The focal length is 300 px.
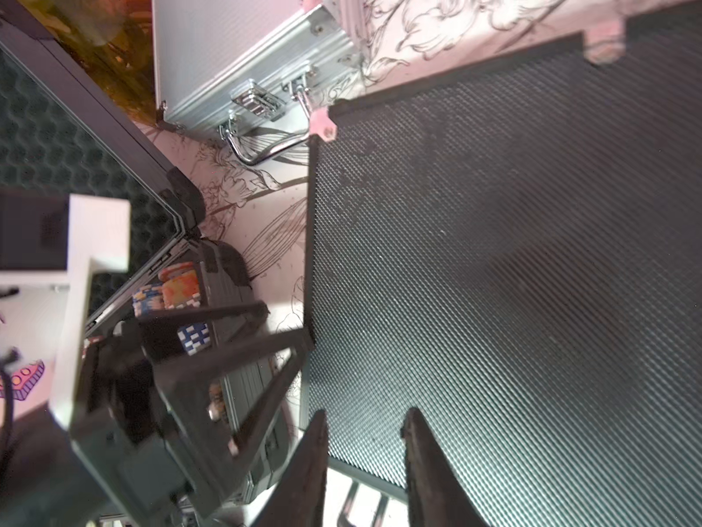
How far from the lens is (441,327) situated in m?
0.14

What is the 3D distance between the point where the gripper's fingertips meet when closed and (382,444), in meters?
0.07

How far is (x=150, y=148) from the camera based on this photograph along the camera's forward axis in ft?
0.89

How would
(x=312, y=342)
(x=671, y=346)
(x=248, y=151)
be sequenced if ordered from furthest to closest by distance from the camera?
(x=248, y=151)
(x=312, y=342)
(x=671, y=346)

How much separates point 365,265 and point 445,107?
0.284 feet

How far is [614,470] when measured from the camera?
0.11 metres

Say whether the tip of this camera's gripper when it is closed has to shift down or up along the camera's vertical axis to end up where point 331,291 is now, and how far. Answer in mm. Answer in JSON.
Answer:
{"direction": "up", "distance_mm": 34}

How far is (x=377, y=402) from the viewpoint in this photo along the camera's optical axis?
0.528ft

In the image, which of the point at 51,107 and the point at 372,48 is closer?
the point at 372,48

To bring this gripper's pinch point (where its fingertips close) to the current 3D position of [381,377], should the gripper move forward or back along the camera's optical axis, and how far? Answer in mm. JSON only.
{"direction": "forward", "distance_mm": 65}

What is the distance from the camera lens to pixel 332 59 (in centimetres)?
23.1

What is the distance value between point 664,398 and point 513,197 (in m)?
0.09

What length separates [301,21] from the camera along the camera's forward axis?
0.20m

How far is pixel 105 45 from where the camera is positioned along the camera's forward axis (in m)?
0.33

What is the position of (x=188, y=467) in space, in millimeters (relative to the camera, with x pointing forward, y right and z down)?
(129, -68, 80)

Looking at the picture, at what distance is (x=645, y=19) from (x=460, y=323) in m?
0.13

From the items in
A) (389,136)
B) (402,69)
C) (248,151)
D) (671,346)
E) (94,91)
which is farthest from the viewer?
(248,151)

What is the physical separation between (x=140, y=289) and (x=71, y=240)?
192mm

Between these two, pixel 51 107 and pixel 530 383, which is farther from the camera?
pixel 51 107

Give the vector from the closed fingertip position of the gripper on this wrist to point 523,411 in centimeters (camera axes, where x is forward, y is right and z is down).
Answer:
(2.7, 6.8, 1.0)

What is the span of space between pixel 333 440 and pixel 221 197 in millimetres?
272

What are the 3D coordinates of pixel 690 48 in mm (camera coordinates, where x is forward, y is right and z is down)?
(96, 119, -70)

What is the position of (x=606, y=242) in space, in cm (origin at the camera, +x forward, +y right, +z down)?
(10.9, 9.9, -0.8)

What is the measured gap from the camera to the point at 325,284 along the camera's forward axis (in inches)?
7.16

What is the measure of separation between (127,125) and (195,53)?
0.08 m

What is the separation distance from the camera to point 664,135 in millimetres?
100

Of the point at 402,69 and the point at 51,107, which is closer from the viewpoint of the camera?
the point at 402,69
